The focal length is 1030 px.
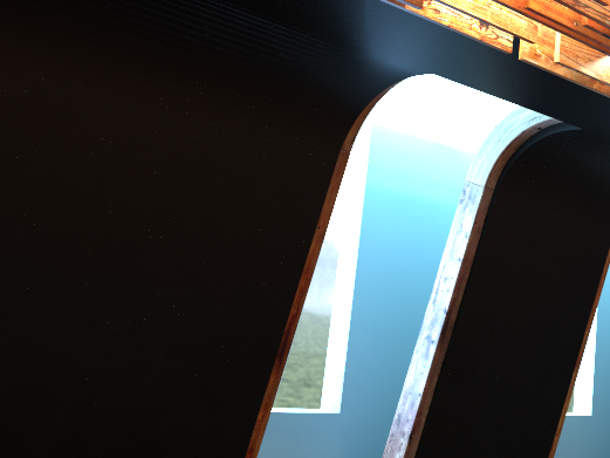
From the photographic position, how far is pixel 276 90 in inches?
212

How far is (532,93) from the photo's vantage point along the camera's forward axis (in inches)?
219

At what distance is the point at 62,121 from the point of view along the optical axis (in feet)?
15.6

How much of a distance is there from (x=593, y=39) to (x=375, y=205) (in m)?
3.96

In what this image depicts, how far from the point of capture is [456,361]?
707 centimetres

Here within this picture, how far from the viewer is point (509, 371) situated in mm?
7495

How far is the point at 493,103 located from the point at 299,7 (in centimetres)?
428

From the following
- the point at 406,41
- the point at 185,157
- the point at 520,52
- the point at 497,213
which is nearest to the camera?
the point at 520,52

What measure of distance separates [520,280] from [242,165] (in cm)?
268

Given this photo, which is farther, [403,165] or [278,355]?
[403,165]

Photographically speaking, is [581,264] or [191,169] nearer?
[191,169]

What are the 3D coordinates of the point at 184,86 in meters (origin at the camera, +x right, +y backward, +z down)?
(-0.59, -5.07, -0.70)

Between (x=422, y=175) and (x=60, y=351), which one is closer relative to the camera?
(x=60, y=351)

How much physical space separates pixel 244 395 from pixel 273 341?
0.32 meters

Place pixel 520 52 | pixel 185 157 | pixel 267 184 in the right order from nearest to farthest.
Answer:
pixel 520 52
pixel 185 157
pixel 267 184

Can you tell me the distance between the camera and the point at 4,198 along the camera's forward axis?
185 inches

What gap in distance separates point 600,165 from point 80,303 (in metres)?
3.89

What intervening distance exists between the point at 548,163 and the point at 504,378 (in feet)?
5.22

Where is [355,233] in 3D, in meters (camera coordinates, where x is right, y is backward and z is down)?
(0.38, -7.74, 0.03)

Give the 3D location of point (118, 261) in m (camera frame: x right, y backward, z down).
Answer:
(-0.90, -5.17, 0.15)

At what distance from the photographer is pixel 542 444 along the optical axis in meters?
8.02

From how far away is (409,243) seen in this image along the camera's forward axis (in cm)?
807

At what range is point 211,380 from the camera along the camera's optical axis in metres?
5.77
